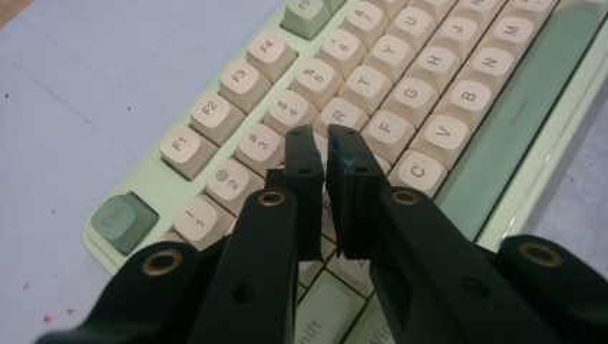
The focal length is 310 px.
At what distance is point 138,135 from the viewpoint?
183 millimetres

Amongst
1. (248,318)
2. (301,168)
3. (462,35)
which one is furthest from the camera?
(462,35)

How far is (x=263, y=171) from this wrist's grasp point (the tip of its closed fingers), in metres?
0.03

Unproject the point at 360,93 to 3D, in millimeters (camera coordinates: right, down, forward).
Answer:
(23, -32, 128)

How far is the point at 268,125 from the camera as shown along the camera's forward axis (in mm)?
130

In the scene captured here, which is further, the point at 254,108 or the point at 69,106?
the point at 69,106

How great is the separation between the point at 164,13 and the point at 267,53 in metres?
0.14

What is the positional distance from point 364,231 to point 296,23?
0.11 m

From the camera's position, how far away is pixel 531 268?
58 millimetres

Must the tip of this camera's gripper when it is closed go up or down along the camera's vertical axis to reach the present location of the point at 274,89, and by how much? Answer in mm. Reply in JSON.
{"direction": "up", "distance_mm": 33}

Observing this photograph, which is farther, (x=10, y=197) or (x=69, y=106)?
(x=69, y=106)

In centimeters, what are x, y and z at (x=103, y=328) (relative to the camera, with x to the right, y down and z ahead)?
(-3.1, 2.4, 4.8)

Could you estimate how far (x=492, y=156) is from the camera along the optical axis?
0.364 ft

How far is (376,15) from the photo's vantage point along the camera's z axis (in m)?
0.14

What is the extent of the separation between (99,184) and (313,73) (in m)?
0.14

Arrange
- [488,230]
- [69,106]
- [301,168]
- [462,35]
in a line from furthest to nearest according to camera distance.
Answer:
[69,106] > [462,35] > [488,230] > [301,168]

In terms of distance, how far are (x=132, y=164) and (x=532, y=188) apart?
0.627 feet

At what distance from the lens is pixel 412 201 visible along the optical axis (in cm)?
7.8

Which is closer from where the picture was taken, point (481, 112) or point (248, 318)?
point (248, 318)

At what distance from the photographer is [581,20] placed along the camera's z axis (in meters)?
0.12

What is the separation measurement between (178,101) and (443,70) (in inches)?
5.75

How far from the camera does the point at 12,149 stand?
0.649 ft

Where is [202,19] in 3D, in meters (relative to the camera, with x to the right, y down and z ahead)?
(-0.070, -0.105, 0.213)

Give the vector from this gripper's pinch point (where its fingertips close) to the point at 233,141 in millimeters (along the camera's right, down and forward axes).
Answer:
(-35, -9, 25)

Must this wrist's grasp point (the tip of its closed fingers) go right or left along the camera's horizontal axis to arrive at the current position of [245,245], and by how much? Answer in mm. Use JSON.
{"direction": "left", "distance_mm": 16}

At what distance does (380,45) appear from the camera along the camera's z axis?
13.4cm

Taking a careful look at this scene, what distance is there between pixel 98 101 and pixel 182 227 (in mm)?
141
